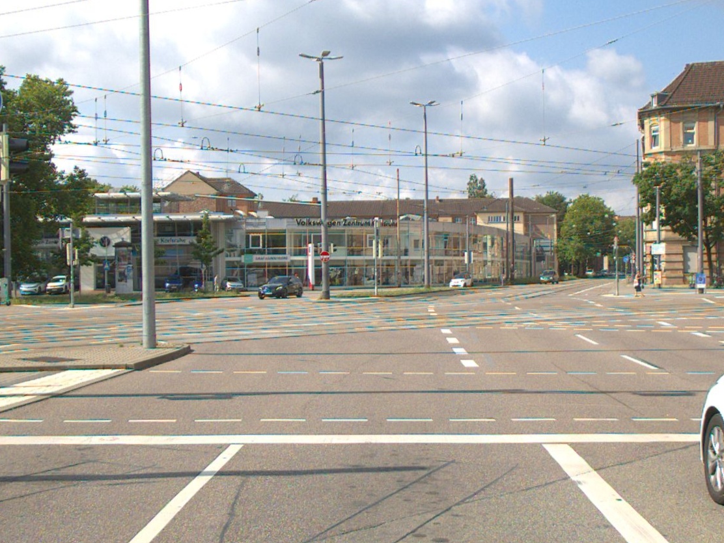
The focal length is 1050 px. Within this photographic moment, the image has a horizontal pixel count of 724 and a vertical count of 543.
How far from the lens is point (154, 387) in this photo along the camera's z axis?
14736mm

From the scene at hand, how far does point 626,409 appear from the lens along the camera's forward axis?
41.5 ft

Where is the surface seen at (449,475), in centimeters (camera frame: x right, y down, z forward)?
(70, 155, 836)

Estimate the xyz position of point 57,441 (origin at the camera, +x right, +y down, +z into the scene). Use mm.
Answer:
(-2840, 1512, 9825)

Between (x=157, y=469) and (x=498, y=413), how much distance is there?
496 cm

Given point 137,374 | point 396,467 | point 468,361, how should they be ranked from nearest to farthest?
point 396,467 → point 137,374 → point 468,361

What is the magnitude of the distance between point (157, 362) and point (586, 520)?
12.6 meters

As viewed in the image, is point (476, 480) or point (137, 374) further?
point (137, 374)

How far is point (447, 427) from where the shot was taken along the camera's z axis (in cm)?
1094

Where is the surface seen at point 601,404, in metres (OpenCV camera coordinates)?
(2.98, 1.58, 13.03)

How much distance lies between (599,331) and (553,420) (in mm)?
17909

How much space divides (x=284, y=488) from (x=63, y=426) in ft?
12.9

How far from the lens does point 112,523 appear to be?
21.7ft

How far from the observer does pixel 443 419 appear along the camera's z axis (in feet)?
37.9

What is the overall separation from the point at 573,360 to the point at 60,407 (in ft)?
35.7

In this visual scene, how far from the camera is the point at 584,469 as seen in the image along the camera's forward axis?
8.53m

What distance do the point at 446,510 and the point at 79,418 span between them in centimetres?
579

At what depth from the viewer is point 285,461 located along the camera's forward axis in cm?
878

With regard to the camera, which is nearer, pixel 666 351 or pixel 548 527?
pixel 548 527

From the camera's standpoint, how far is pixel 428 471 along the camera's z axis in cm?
843

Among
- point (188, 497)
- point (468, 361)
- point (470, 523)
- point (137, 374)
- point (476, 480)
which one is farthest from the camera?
point (468, 361)

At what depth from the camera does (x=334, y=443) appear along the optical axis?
994 cm

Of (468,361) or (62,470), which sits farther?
(468,361)
